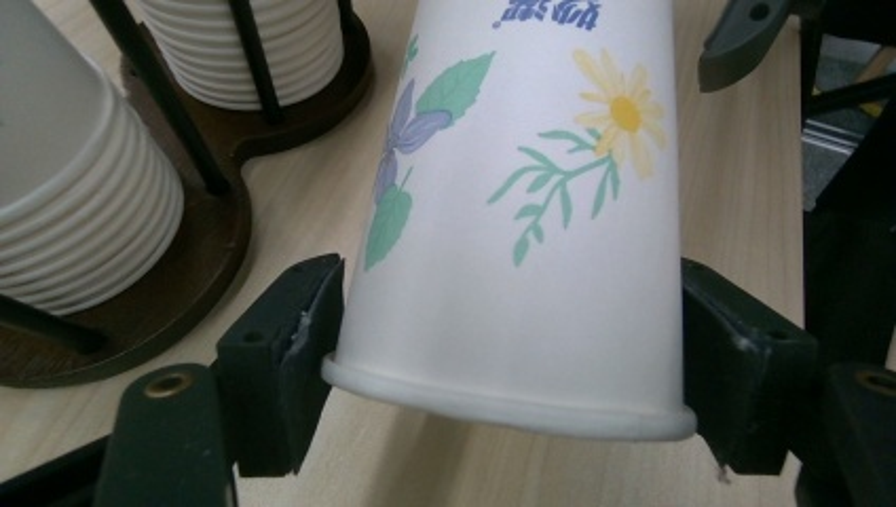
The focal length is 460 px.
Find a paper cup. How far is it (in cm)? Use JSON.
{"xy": [518, 231], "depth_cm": 5.5}
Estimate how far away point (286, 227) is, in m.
0.177
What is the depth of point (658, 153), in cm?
6.2
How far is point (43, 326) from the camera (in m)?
0.119
